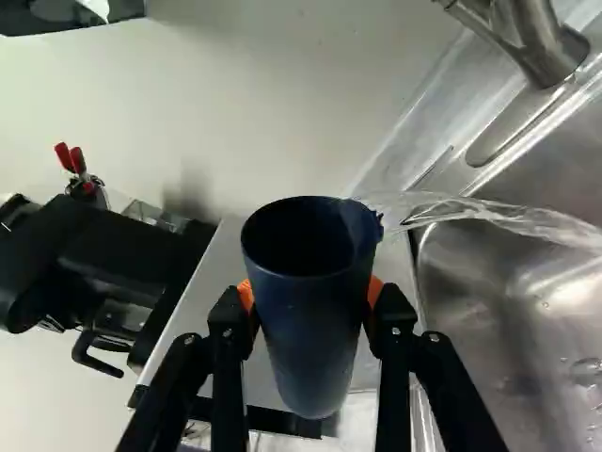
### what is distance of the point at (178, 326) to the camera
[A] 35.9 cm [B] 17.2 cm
A

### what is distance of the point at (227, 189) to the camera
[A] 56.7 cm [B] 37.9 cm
A

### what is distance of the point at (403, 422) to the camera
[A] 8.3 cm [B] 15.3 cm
A

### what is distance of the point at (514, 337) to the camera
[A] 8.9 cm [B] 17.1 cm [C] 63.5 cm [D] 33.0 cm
D

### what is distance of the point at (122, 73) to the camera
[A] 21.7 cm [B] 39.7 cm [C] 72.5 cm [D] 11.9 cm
B

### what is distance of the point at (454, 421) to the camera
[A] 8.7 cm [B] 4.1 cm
A

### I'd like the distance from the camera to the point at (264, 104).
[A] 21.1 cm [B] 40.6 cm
B

